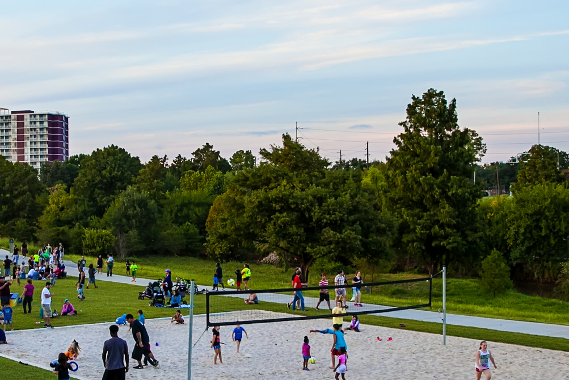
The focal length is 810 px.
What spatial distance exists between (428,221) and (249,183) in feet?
43.9

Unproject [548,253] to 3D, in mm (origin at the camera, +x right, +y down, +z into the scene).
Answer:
(21294, 5342, 68339)

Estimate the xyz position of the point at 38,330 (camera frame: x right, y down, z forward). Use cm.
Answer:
(-886, 503, 2819)

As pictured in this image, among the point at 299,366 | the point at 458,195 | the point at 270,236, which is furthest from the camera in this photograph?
the point at 458,195

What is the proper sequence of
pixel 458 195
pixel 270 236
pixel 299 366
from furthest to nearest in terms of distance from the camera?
pixel 458 195 > pixel 270 236 > pixel 299 366

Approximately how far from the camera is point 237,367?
22730 millimetres

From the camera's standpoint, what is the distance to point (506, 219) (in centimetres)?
6852

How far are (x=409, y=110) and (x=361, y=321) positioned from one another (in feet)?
107

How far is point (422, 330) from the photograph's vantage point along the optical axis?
100 ft

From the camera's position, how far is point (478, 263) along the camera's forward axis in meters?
63.1

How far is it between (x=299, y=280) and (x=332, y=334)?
15.5m

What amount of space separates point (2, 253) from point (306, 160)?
24.7 m

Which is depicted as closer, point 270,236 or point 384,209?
point 270,236

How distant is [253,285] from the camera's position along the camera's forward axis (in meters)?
47.6

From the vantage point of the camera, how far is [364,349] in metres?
26.3

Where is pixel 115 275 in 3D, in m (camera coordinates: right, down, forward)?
(-10.73, 5.44, 50.45)

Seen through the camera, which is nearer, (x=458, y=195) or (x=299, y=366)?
(x=299, y=366)

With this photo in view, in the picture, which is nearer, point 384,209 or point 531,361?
point 531,361

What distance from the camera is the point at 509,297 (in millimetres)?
51833

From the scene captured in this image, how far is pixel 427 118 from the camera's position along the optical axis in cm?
6173

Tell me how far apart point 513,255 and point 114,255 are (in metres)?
34.1

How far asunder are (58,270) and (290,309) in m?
17.4

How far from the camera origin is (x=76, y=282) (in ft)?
139
